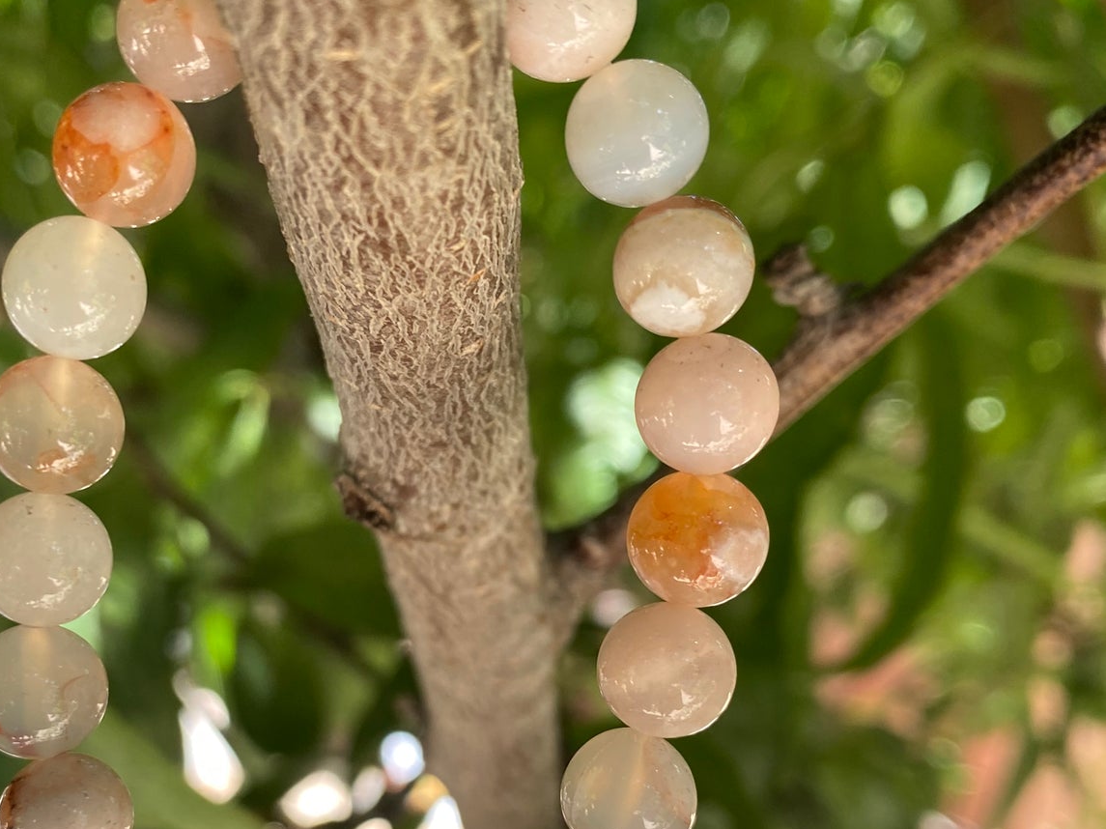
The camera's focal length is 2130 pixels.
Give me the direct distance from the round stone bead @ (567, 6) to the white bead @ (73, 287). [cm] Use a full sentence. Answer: Between the round stone bead @ (567, 6) and the white bead @ (73, 287), the distance is 3.9 centimeters.
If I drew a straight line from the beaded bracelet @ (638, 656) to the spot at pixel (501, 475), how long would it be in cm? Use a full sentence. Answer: The direct distance between the beaded bracelet @ (638, 656) and the spot at pixel (501, 475) works out to 2.2 centimeters.
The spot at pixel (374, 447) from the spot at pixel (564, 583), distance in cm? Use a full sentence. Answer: The distance separating the spot at pixel (374, 447) and the spot at pixel (564, 583) is roughly 2.5 centimeters.
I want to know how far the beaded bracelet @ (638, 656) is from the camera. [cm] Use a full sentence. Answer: In camera coordinates, the beaded bracelet @ (638, 656) has a depth of 15.2 centimeters.
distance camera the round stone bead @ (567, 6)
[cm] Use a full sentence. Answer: As far as I can tell, the round stone bead @ (567, 6) is 13.7 centimeters from the camera.
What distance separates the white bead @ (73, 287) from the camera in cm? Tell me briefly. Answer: The white bead @ (73, 287) is at a depth of 14.8 centimeters.
